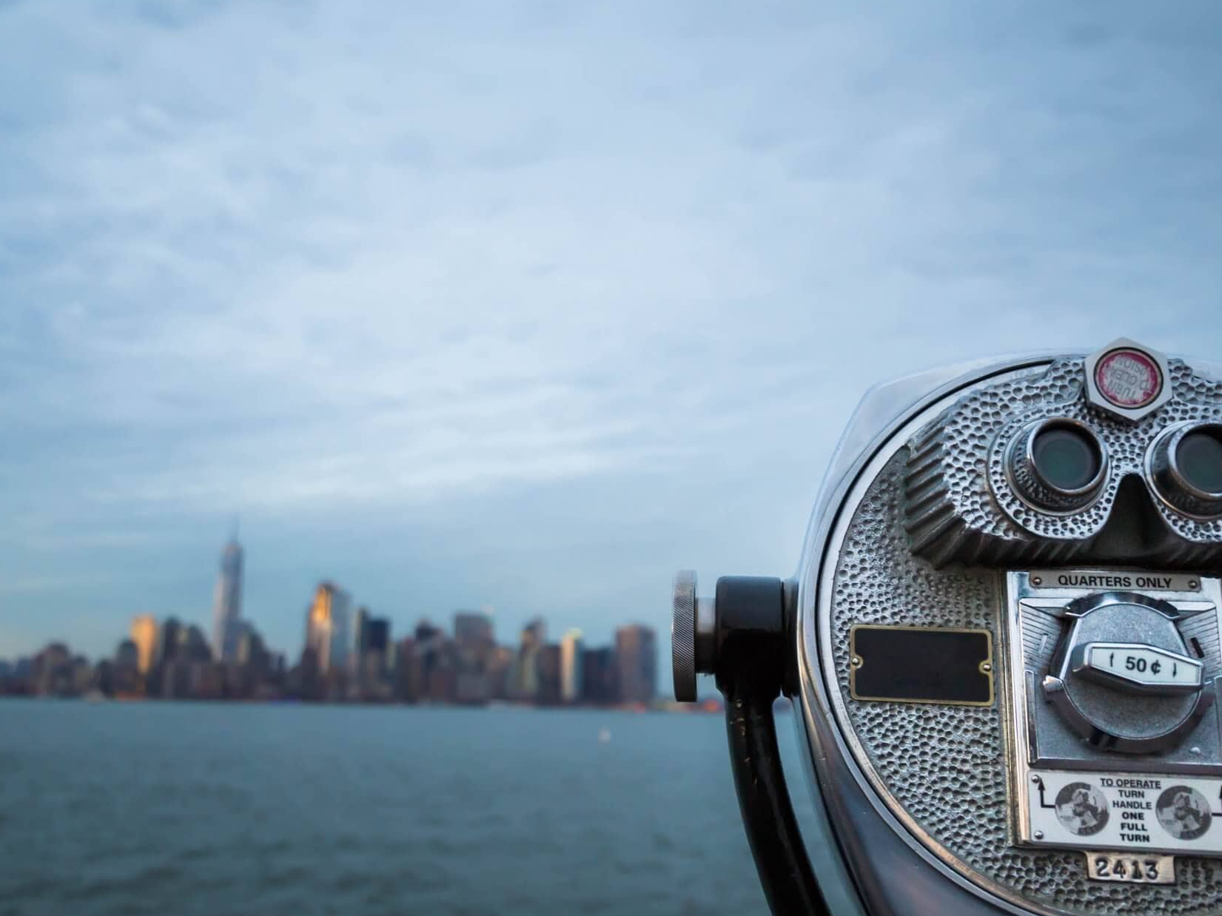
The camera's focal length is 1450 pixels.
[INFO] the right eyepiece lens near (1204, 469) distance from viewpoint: 0.644 m
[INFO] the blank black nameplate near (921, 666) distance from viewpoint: 0.647 m
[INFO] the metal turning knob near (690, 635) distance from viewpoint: 0.701 m
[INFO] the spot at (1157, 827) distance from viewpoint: 0.613 m
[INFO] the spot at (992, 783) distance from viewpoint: 0.629 m
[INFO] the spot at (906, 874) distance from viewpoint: 0.613 m
